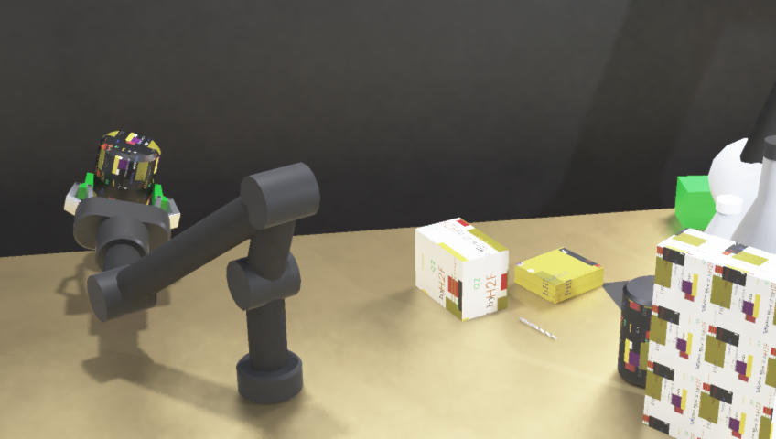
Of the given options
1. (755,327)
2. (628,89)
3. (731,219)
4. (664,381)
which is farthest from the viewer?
(628,89)

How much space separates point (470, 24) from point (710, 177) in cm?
48.1

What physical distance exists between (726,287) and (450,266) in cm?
42.1

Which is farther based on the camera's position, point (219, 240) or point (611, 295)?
point (611, 295)

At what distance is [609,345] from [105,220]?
2.080ft

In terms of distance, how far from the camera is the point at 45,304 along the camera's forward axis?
1581mm

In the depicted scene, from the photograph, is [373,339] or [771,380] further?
[373,339]

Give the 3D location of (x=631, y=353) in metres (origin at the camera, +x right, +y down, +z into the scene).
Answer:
(0.274, 0.151, 1.358)

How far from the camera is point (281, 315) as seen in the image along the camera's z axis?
4.362 ft

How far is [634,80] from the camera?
6.396ft

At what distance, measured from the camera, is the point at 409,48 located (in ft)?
6.155

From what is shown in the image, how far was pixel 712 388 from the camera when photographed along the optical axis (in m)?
1.223

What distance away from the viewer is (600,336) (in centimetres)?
147.9

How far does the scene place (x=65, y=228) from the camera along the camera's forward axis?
191.7cm

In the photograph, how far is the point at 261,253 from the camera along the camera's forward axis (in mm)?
1270

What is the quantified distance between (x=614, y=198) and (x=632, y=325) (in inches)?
28.00

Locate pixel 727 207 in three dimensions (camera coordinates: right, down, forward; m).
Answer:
(0.402, -0.015, 1.430)
